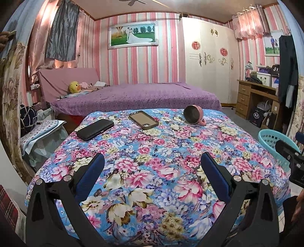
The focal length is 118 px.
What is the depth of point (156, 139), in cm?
37.4
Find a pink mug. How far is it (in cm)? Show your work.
Position in the image: (194, 114)
Endpoints: (194, 104), (194, 124)
Apparent size = 124 - 104 = 20 px
True size: about 7.9 cm
Distance = focal length * true size / apparent size = 118 * 7.9 / 20 = 46.6 cm
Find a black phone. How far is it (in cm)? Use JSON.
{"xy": [95, 129], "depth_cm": 41.1}
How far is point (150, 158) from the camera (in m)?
0.29
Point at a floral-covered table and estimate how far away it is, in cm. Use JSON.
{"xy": [152, 161], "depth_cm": 27.6}
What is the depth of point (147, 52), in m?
2.69
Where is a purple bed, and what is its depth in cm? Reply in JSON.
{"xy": [137, 97], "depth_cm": 116.3}
